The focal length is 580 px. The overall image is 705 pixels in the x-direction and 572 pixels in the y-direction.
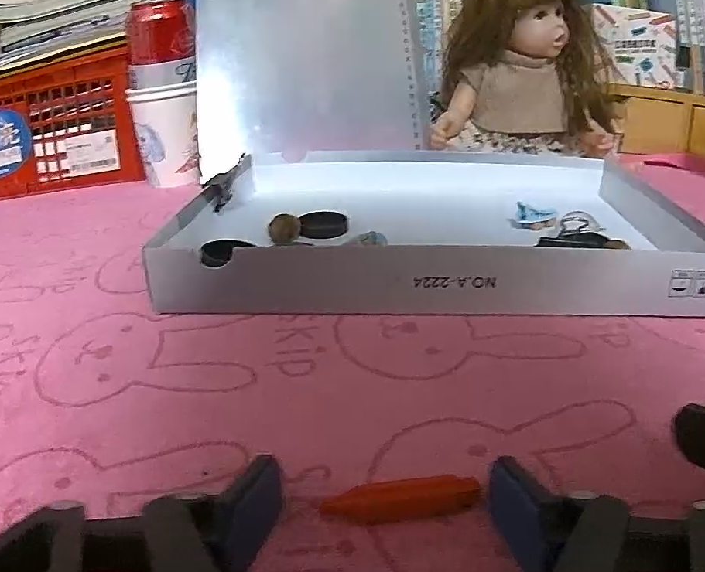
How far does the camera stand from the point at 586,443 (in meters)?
0.181

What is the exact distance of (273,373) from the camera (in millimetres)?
228

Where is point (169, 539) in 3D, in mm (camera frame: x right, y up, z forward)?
(-29, -39, 81)

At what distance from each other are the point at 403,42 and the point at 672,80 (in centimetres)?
33.9

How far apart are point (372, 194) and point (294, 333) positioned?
0.216m

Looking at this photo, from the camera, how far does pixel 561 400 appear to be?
205 mm

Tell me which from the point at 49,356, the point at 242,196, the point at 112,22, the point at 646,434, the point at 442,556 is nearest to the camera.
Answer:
the point at 442,556

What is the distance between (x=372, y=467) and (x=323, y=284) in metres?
0.106

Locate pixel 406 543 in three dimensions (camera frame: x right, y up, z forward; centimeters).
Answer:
(1.4, -7.1, 14.8)

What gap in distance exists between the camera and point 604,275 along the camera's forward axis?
253mm

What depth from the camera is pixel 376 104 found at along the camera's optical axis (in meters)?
0.550

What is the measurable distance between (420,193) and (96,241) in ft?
0.820

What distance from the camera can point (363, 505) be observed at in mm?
154

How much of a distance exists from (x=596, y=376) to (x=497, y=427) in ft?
0.183

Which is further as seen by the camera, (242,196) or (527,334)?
(242,196)

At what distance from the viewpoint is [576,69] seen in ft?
1.702

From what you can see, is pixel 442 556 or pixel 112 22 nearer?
pixel 442 556

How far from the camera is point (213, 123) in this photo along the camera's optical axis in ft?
1.695

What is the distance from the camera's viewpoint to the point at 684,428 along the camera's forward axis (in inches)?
6.06

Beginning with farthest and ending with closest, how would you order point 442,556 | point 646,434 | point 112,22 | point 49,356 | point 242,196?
point 112,22 > point 242,196 > point 49,356 > point 646,434 > point 442,556

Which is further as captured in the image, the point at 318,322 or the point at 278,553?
the point at 318,322

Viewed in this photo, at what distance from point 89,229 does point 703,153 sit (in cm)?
68.1

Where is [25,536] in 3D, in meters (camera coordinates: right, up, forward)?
(-0.056, -0.041, 0.079)
